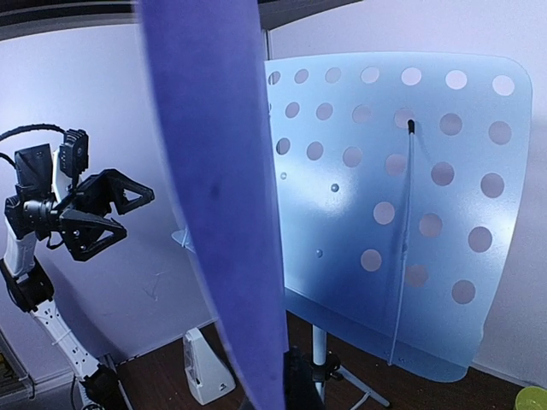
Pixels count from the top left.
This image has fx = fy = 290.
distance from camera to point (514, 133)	16.9 centimetres.
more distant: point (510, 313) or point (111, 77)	Point (111, 77).
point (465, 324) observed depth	18.2 centimetres.
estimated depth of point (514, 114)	16.9 centimetres.
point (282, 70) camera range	32.9 centimetres.
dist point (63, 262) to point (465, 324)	84.4 centimetres.
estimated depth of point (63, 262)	61.8 centimetres.
